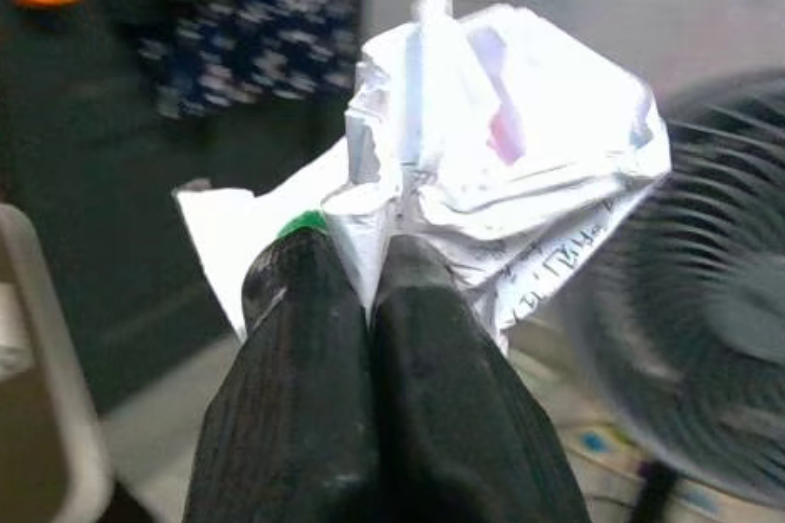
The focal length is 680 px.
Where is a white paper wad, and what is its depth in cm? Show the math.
Position in the image: (502, 144)
Edge pixels: (354, 99), (526, 315)
Apparent size = √((526 − 354)² + (315 − 99)²) = 276 px
Actual size ≈ 4.7 cm
Depth = focal length × actual size ÷ apparent size = 680 × 4.7 ÷ 276 = 11.6 cm
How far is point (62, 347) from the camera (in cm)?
38.5
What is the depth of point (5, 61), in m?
0.832
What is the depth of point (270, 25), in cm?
107.7
